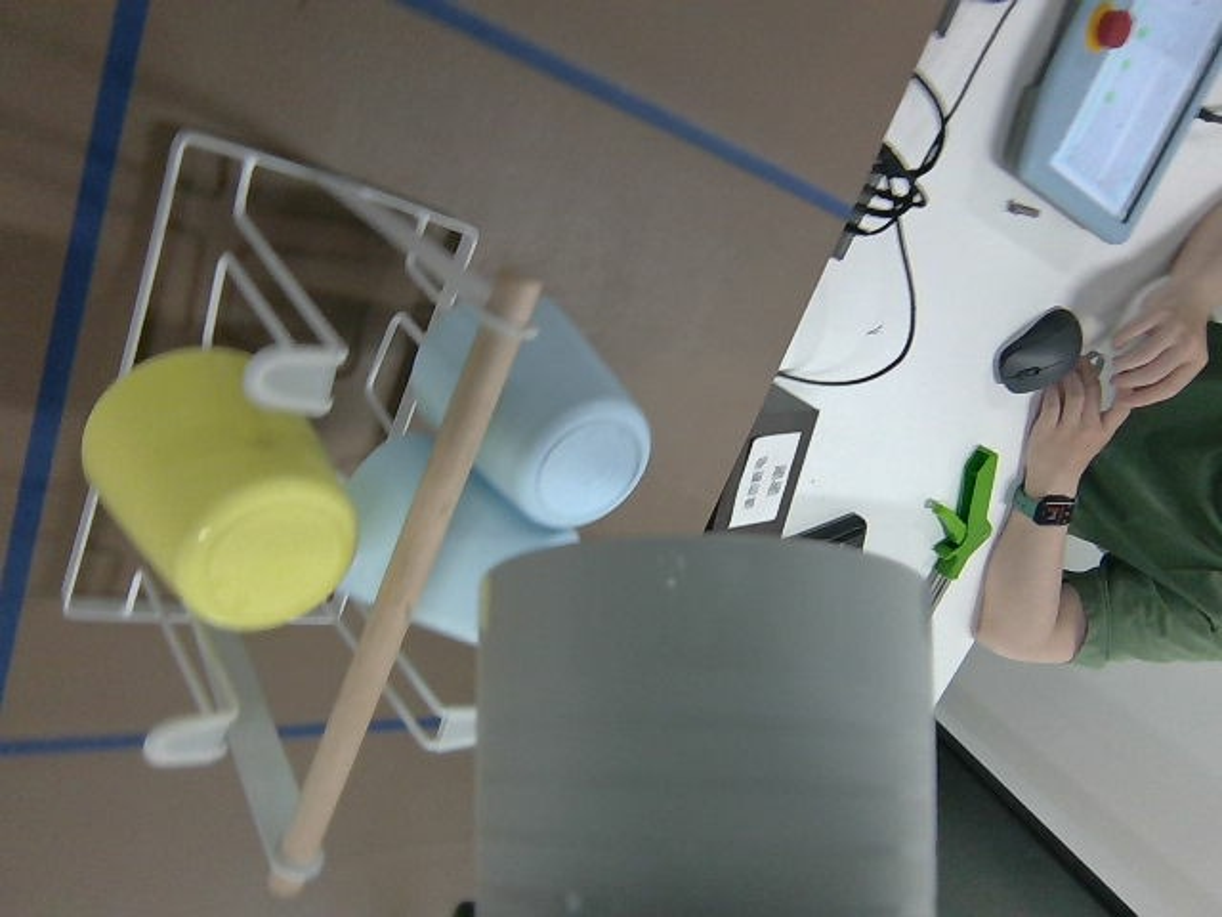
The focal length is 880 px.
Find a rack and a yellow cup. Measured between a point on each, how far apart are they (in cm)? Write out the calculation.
Rack: at (291, 377), depth ~ 24.8 cm
Yellow cup: at (222, 488), depth ~ 26.0 cm
Difference in the image plane ~ 4.0 cm
Depth difference = 26.0 - 24.8 = 1.2 cm
Distance = sqrt(difference in the image plane**2 + depth difference**2) = sqrt(4.0**2 + 1.2**2) = 4.2 cm
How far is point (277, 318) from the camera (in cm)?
39.7
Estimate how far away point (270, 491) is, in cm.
26.0
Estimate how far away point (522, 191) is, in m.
0.433
